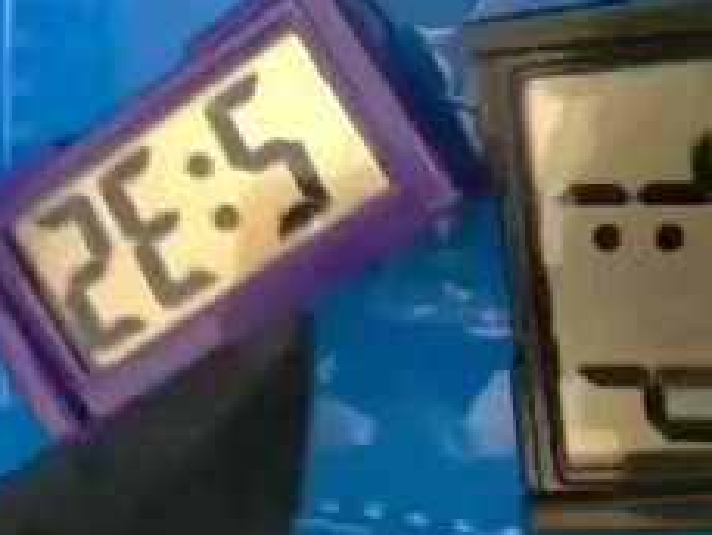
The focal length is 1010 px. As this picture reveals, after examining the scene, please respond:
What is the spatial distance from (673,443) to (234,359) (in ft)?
0.164

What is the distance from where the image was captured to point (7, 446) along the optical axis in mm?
170

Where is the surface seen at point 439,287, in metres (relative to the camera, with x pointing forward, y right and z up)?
(0.145, 0.012, -0.003)

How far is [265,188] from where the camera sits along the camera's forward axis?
4.56 inches

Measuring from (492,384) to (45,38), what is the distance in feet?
0.272

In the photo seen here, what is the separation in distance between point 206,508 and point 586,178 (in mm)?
48

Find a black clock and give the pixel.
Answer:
(645, 284)

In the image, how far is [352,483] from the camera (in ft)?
0.506

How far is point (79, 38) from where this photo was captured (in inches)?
5.93

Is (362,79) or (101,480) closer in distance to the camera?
(101,480)

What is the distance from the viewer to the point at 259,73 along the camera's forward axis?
0.113 m

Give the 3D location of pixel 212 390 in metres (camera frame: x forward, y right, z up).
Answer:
(0.087, -0.012, -0.010)

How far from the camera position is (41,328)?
0.131 m

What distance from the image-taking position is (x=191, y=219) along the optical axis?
12.1cm

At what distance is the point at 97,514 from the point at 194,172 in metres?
0.059

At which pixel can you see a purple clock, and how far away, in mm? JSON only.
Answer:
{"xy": [200, 234], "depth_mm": 121}

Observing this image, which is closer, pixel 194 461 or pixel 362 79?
pixel 194 461

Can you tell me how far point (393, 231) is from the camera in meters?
0.112

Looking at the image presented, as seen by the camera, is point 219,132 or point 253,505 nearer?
point 253,505
